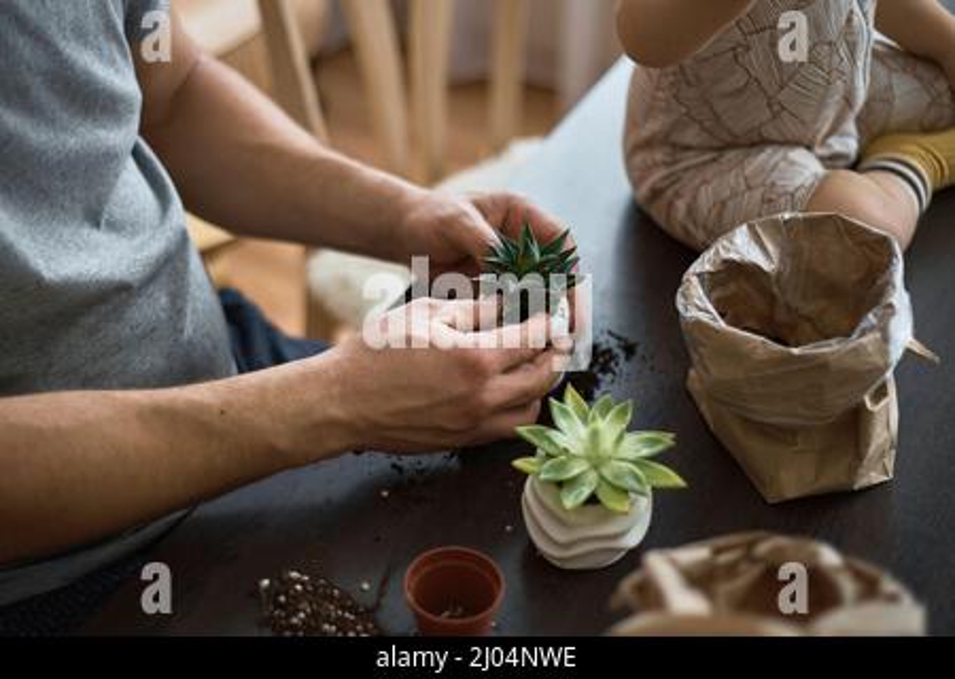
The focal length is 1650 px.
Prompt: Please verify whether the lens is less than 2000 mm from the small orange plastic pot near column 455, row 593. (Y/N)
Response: Y

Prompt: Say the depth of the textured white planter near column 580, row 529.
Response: About 1046 mm

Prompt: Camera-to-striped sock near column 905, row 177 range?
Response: About 1360 mm

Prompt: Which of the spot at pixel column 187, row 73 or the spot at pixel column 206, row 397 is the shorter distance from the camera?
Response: The spot at pixel column 206, row 397

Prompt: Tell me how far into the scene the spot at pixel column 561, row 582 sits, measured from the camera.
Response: About 1070 mm

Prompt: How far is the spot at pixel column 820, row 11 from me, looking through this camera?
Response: About 1294 mm

